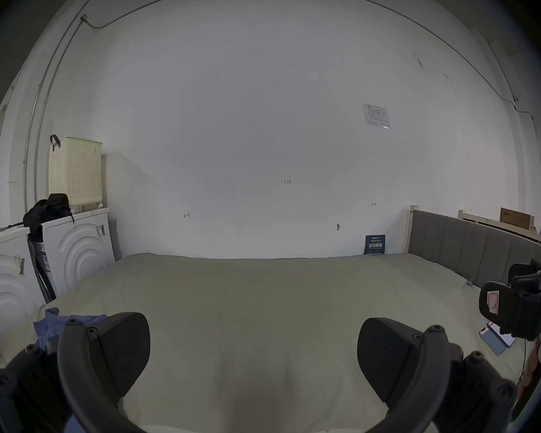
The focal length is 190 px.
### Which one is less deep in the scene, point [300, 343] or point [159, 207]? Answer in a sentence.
Point [300, 343] is nearer.

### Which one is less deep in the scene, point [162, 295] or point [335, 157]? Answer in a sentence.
Point [162, 295] is nearer.

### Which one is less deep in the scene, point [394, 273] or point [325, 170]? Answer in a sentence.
Point [394, 273] is nearer.

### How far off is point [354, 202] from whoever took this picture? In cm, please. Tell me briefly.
Close to 114.3 cm.

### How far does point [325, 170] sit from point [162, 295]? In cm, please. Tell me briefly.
109.1 cm

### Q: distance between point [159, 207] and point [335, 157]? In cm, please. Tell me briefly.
About 117.0 cm, straight-line.

